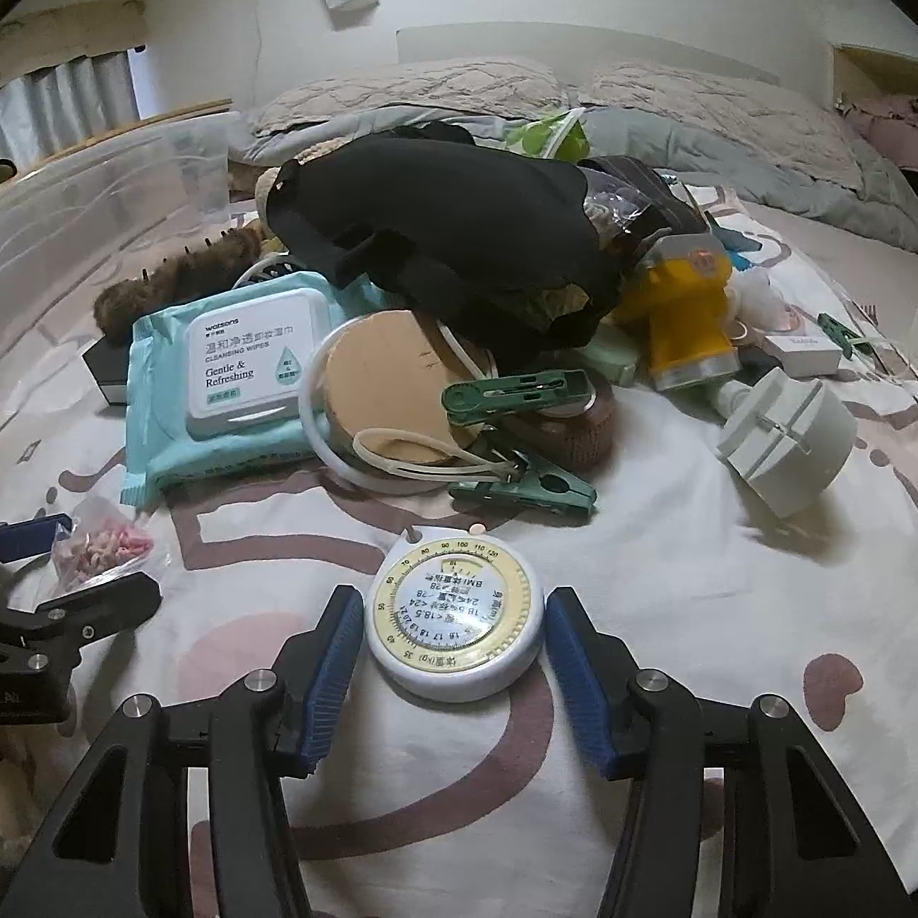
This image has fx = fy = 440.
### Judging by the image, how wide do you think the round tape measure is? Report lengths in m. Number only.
0.049

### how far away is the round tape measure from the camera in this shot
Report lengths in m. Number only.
0.109

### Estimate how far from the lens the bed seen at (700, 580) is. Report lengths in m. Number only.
0.123

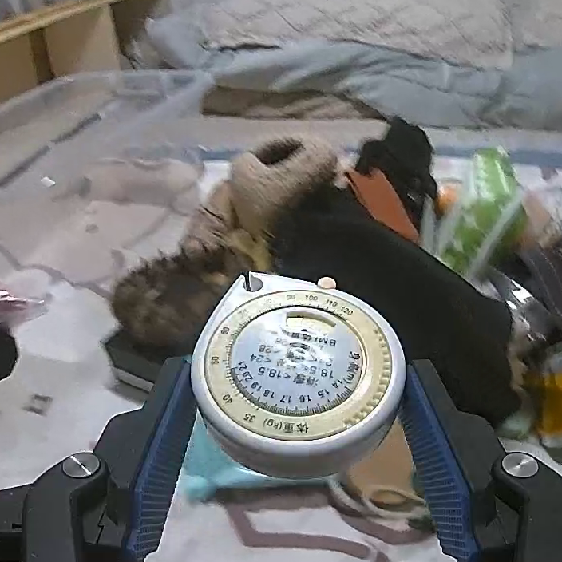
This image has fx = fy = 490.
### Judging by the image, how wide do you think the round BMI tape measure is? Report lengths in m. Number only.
0.050

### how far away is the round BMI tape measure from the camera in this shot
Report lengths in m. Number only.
0.108

